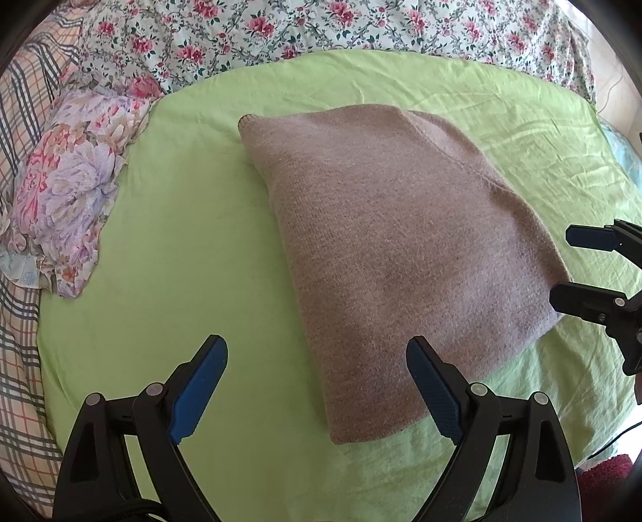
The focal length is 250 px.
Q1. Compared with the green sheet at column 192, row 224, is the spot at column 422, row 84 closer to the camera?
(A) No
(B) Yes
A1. A

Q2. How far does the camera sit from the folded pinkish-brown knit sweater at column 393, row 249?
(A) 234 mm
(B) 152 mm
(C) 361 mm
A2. B

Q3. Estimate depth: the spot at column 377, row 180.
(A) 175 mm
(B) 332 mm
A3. A

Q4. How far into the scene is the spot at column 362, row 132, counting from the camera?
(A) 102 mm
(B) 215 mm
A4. B

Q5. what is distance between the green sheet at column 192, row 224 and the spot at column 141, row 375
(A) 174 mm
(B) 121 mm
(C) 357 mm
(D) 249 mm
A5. A

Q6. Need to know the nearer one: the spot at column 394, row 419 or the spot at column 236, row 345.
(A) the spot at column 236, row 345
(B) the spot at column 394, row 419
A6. B

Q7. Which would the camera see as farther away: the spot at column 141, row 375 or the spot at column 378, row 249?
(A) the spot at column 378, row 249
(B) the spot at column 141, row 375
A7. B

